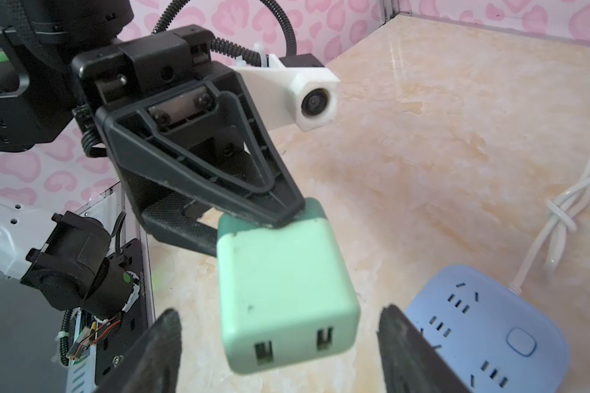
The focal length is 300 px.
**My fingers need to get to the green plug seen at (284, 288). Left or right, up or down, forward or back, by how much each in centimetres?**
right by 0.3 / up by 1.3 / forward by 0.2

